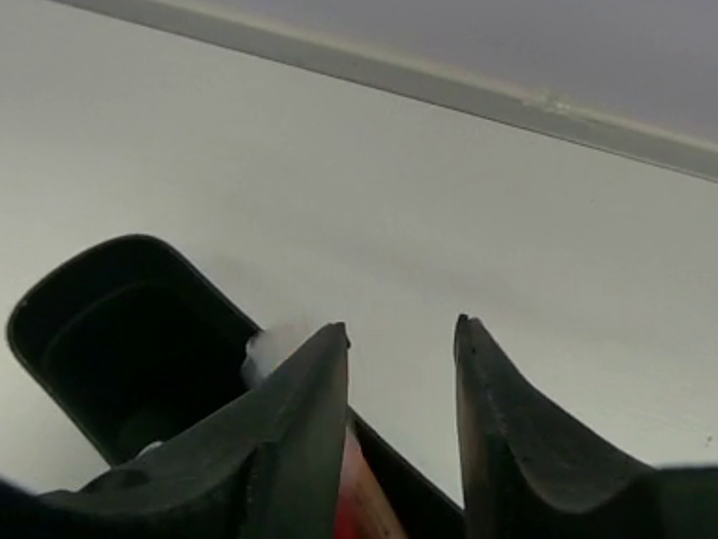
Q: how much further back is pixel (x=440, y=416) compared to pixel (x=287, y=504)
I need it in m.
A: Roughly 0.200 metres
Q: i need the depth for pixel (x=380, y=302)
I need it in m.
A: Roughly 0.324 metres
Q: What's the camera's distance to pixel (x=395, y=173)? I need it in m.
A: Roughly 0.368 metres
Q: What is the depth value of pixel (x=77, y=173)? I need it in m.
A: Roughly 0.365 metres
Q: Estimate depth: pixel (x=625, y=180). I need it in m.
A: Roughly 0.365 metres
Q: If I'm looking through this camera, how far away is pixel (x=689, y=57)? I need it in m.
A: Roughly 0.360 metres
